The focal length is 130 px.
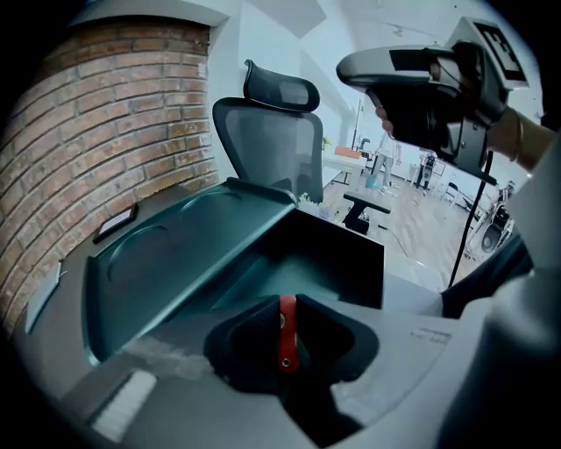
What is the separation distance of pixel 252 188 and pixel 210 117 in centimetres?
53.1

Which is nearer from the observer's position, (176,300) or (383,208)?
(176,300)

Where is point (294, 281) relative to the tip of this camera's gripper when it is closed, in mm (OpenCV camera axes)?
(6, 13, 43)

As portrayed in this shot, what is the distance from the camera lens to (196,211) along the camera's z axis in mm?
149

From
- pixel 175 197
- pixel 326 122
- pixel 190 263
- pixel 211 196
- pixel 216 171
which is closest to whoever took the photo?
pixel 190 263

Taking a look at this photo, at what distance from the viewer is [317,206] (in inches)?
16.79

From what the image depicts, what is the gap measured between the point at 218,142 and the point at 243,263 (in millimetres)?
564

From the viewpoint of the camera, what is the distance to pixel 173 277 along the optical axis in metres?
0.081

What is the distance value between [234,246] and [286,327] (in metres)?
0.081

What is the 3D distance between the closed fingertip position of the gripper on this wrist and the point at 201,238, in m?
0.098

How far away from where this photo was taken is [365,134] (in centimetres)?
282.9

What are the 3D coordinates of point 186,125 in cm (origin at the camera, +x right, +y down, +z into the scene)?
(-37.2, -38.7, 36.1)

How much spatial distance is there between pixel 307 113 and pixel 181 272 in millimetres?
693

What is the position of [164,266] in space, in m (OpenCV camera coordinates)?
(-0.102, 0.033, 0.087)

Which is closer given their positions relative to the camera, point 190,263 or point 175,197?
point 190,263

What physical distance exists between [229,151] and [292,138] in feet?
0.941

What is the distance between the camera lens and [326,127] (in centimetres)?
141.0

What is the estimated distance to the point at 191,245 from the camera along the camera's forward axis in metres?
0.107

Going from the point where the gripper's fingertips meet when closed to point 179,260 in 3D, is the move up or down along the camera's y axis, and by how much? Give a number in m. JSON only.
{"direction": "up", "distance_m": 0.025}

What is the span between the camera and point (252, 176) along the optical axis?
402 mm

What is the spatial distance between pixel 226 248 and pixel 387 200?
288.6cm

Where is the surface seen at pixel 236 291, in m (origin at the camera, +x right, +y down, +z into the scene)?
(-0.055, 0.075, 0.139)

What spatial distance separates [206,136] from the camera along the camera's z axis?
0.451 meters

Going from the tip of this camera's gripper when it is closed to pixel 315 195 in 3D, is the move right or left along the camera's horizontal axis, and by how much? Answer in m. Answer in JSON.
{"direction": "right", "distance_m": 0.150}

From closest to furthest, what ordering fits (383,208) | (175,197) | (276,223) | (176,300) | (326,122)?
(176,300) < (276,223) < (175,197) < (383,208) < (326,122)

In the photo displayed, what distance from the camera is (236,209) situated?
0.154 metres

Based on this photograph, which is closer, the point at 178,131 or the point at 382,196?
the point at 178,131
